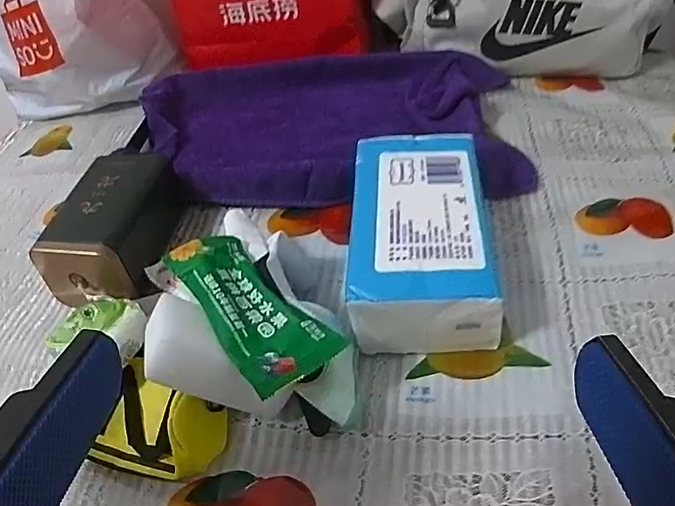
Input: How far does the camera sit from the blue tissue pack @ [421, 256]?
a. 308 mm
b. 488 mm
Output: a
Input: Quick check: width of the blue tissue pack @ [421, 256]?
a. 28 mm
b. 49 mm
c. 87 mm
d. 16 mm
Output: c
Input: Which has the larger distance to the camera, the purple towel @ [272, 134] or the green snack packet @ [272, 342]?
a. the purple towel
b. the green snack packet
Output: a
